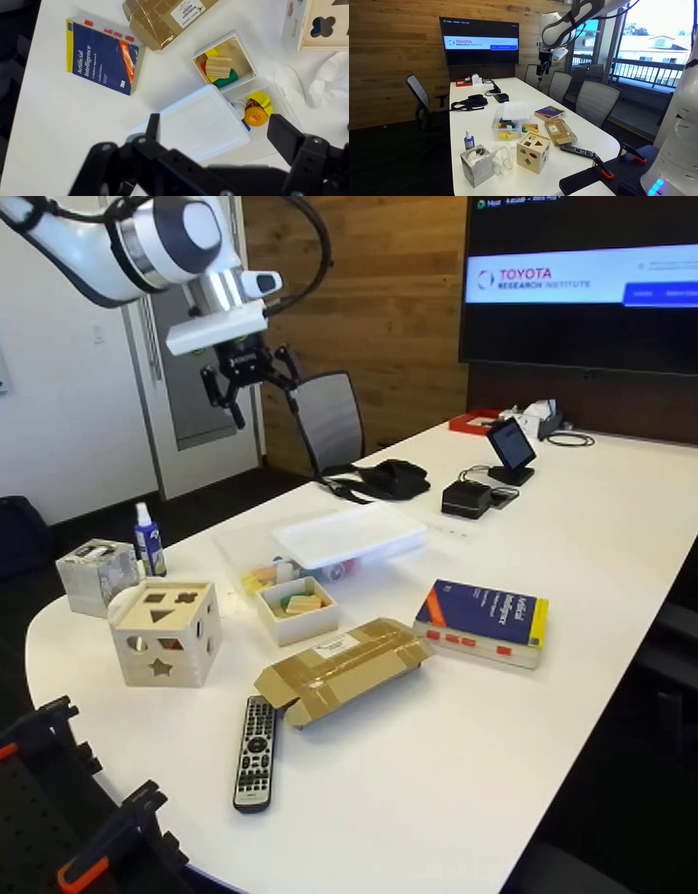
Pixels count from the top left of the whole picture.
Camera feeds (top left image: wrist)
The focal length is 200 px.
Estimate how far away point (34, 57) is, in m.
0.758
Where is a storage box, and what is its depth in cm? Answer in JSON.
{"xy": [263, 142], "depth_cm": 66.7}
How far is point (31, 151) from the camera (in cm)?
104.8
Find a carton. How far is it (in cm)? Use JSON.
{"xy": [155, 24], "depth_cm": 52.2}
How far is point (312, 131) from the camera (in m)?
0.614
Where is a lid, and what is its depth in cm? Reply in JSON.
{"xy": [198, 122], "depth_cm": 55.4}
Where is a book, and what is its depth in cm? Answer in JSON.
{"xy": [100, 57], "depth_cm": 63.0}
